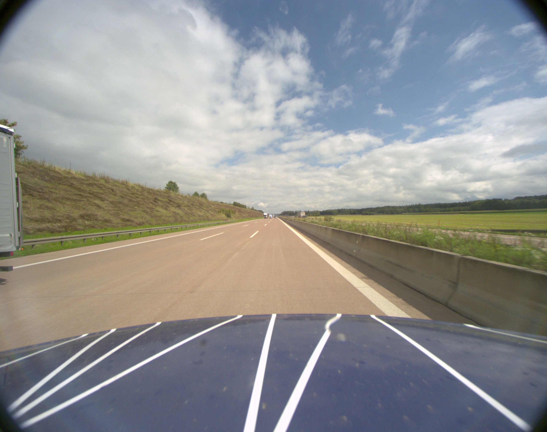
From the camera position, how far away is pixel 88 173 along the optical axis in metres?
28.9

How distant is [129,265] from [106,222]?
18065mm

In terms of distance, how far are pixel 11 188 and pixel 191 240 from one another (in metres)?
9.99

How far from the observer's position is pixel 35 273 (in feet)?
21.5

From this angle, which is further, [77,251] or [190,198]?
[190,198]

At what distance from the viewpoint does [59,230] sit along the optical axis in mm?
15454

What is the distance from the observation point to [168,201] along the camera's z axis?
136ft

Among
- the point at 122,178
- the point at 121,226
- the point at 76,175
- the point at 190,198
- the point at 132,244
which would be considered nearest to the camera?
the point at 132,244

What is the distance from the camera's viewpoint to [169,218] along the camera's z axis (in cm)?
3278

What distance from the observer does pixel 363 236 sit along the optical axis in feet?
22.6

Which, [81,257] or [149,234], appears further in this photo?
[149,234]

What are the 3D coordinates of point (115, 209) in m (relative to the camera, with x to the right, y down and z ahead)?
(-20.01, -1.10, 24.17)

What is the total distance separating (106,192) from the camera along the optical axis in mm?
27267

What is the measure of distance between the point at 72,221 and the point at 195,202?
43541 millimetres

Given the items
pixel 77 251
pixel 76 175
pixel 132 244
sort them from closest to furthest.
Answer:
pixel 77 251, pixel 132 244, pixel 76 175

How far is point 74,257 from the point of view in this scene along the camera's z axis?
9201mm

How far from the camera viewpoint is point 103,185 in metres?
28.8

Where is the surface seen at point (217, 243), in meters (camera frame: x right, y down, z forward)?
(-3.64, 1.64, 12.20)

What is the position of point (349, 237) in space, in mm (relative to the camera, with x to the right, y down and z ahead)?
(2984, 785, 7663)

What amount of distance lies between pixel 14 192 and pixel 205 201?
71254mm

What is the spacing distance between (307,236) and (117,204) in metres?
26.1

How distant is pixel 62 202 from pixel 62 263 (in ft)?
55.7

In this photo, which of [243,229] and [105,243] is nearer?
[105,243]
